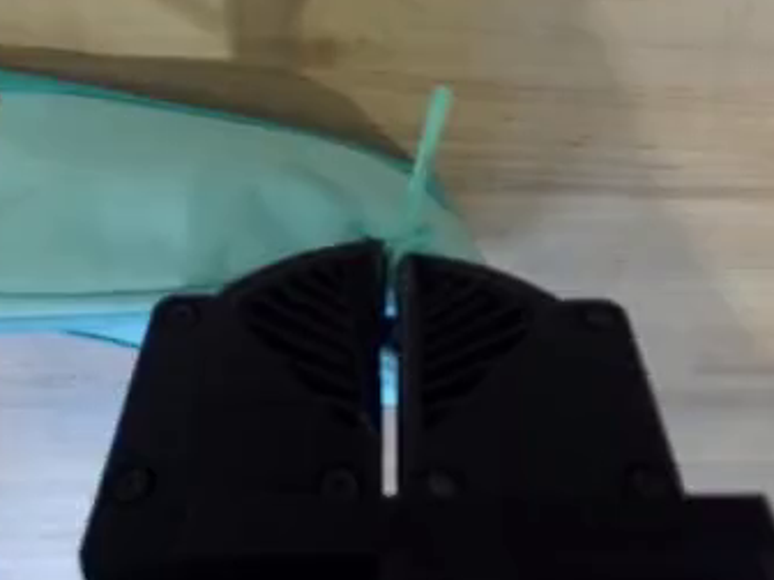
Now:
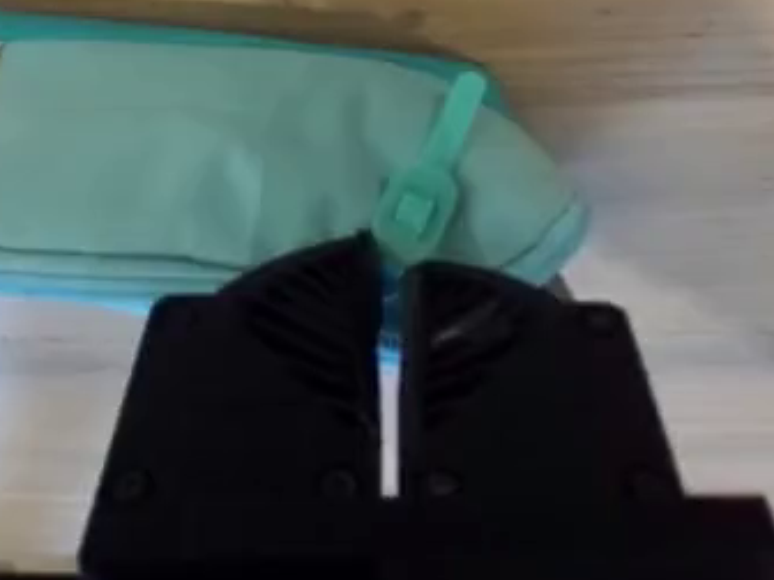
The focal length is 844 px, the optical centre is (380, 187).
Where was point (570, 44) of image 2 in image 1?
[473, 142]
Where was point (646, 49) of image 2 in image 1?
[535, 151]
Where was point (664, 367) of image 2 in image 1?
hidden
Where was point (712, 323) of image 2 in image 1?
hidden
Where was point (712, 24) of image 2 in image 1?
[592, 136]
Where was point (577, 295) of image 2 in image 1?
hidden
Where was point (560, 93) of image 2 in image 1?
[459, 181]
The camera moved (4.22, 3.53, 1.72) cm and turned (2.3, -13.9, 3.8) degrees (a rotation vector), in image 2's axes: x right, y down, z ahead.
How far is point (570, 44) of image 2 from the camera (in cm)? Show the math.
In image 1: (473, 142)
Lens distortion: small
Corrected for the turn = (473, 142) rotated by (-2.3, 13.9, -3.8) degrees = (688, 161)
Shift in x = 688 - 570 = 118 px
Pixels from centre = 688 - 380 = 308 px
Depth = (focal length × move right - pixels from centre × move ahead) / shift = (844 × 4.22 - 308 × 1.72) / 118 = (3561.68 - 529.76) / 118 = 3031.92 / 118 = 25.7 cm
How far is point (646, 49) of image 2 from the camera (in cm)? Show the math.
In image 1: (535, 151)
Lens distortion: small
Corrected for the turn = (535, 151) rotated by (-2.3, 13.9, -3.8) degrees = (759, 165)
Shift in y = 165 - 49 = 116 px
Pixels from centre = 165 - 187 = -22 px
Depth = (focal length × move down - pixels from centre × move ahead) / shift = (844 × 3.53 - (-22) × 1.72) / 116 = (2979.32 - (-37.84)) / 116 = 3017.16 / 116 = 26.0 cm
